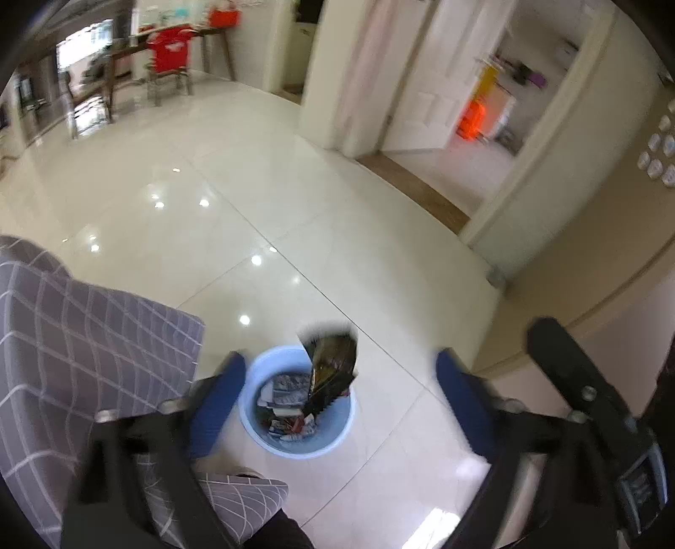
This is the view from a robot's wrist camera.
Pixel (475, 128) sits 233.7 centimeters from the camera.
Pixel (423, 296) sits 103.2 centimeters from the camera.
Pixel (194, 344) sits 36.8 centimeters from the camera.
